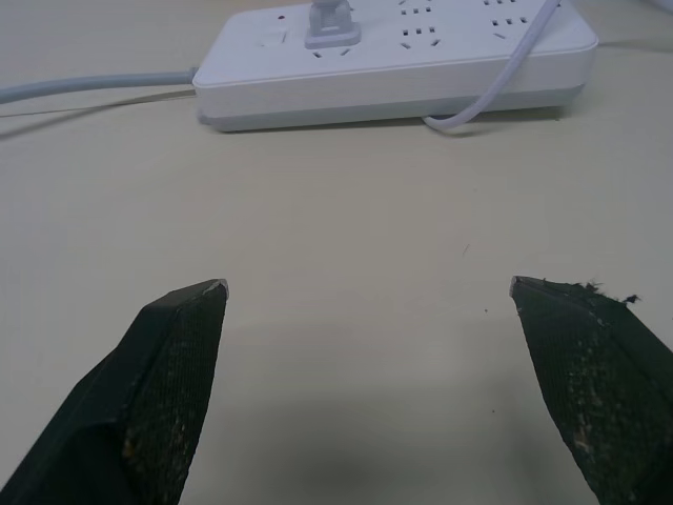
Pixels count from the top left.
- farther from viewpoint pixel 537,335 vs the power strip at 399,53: The power strip at 399,53
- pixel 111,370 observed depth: 6.2cm
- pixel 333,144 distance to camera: 20.6cm
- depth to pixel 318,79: 19.5cm
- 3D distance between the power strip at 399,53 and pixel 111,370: 18.3cm
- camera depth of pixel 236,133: 22.5cm
